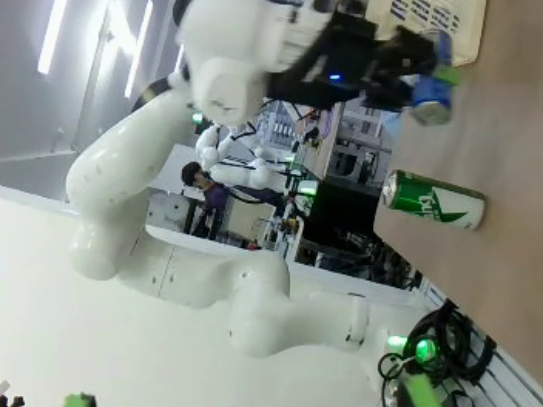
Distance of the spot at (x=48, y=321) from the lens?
It's 193.6 cm away.
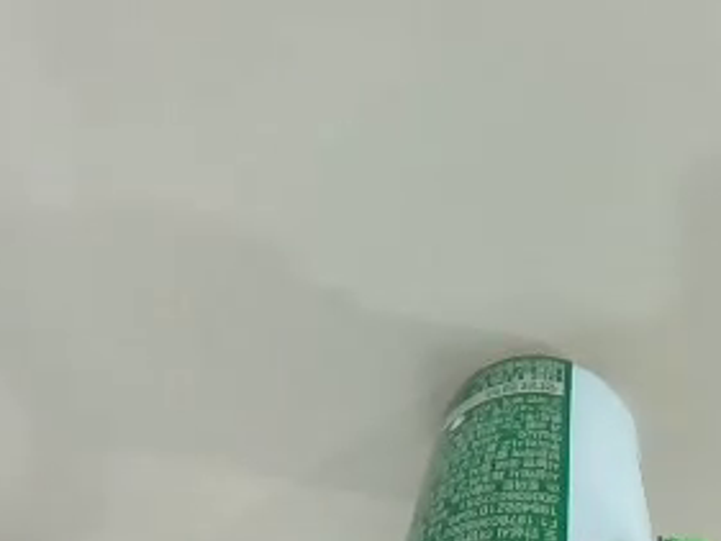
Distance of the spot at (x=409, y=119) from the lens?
It's 20.0 cm away.
